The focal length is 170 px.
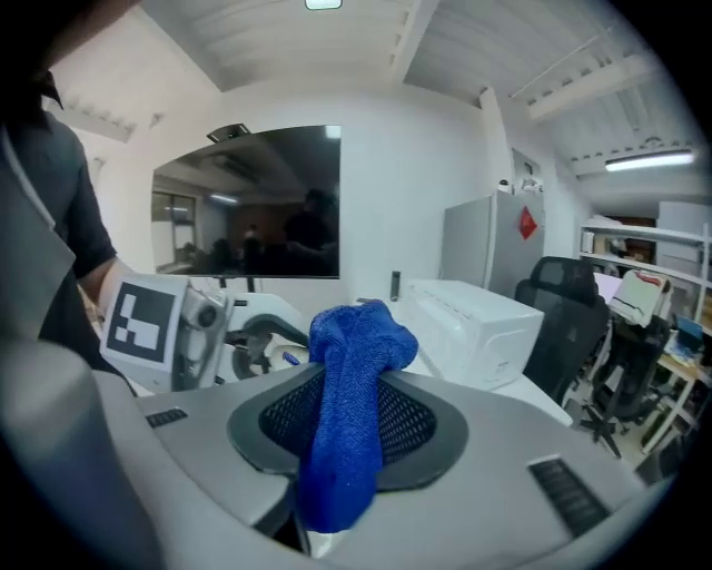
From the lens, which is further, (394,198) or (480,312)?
(394,198)

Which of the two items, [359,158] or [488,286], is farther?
[359,158]

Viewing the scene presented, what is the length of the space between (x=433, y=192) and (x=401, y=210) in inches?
12.78

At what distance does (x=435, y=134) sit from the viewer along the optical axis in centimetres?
105.7

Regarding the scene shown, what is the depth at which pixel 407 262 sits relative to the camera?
4.232 ft

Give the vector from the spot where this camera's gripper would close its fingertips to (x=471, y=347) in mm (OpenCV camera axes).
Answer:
(293, 107, 238)

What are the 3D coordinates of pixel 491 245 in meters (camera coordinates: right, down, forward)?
(0.734, -0.195, 0.736)

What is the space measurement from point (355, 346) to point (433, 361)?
532mm

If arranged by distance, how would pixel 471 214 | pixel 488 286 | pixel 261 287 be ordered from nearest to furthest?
pixel 488 286
pixel 471 214
pixel 261 287

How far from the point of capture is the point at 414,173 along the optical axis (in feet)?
3.733

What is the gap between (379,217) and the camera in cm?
121.2

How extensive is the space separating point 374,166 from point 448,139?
2.449 feet

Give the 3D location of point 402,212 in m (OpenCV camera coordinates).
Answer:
(0.375, -0.537, 1.206)

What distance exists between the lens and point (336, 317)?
11.7cm

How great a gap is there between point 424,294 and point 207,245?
3.374 ft

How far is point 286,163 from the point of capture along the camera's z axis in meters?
0.623

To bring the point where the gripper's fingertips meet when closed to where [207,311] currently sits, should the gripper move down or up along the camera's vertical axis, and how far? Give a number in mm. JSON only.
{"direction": "up", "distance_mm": 31}

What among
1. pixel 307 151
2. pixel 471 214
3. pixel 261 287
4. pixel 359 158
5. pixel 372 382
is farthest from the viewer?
pixel 261 287

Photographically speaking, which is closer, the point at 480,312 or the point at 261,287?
the point at 480,312

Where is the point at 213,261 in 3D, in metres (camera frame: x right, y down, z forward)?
(-0.706, -0.106, 0.700)

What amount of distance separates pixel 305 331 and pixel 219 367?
0.083 metres

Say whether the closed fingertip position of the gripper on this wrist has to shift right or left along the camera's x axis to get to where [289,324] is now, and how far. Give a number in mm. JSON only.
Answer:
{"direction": "left", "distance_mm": 53}

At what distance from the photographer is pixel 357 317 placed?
12.1 cm

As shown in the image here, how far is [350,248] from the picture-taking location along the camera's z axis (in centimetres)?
125.6

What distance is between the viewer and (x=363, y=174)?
1.138 metres

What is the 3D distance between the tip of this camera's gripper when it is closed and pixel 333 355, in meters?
0.011

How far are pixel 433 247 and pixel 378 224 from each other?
48.4 cm
